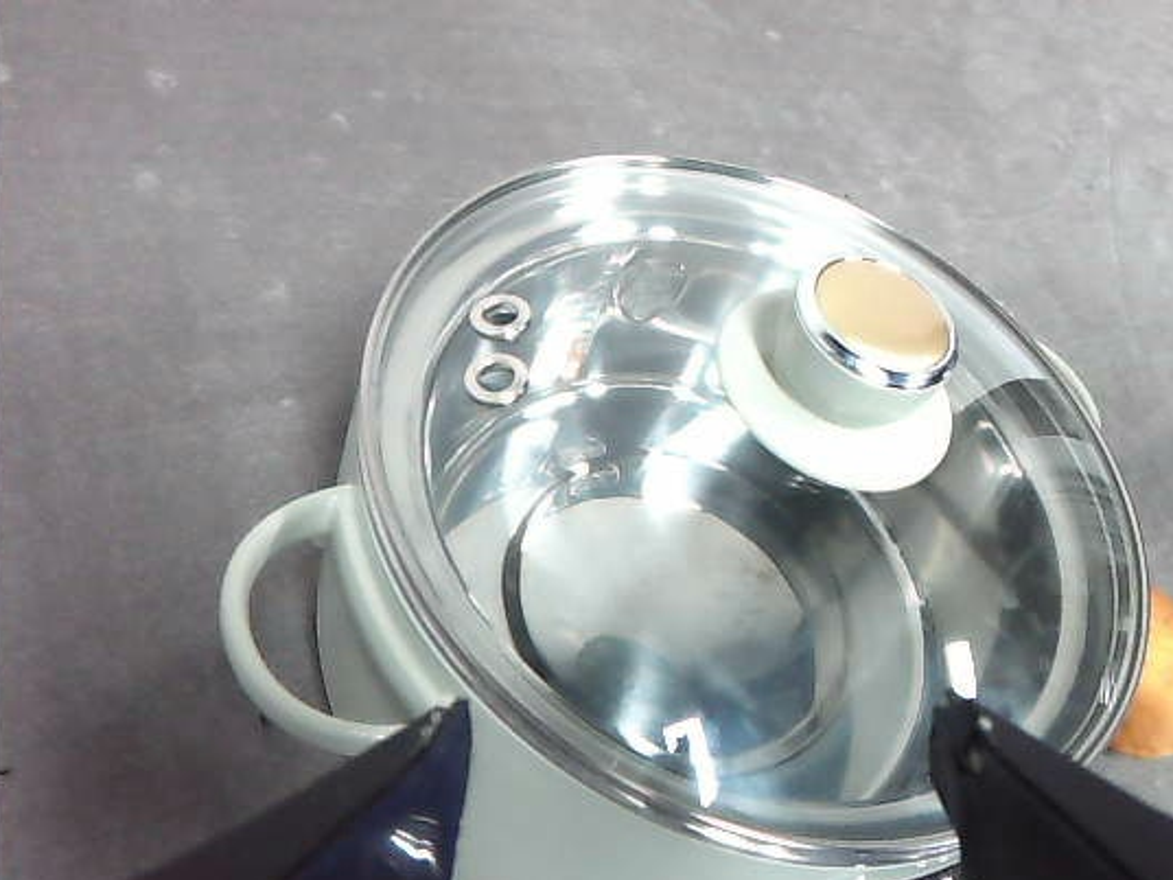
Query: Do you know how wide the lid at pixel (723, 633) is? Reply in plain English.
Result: The estimated width of the lid at pixel (723, 633) is 23.2 cm.
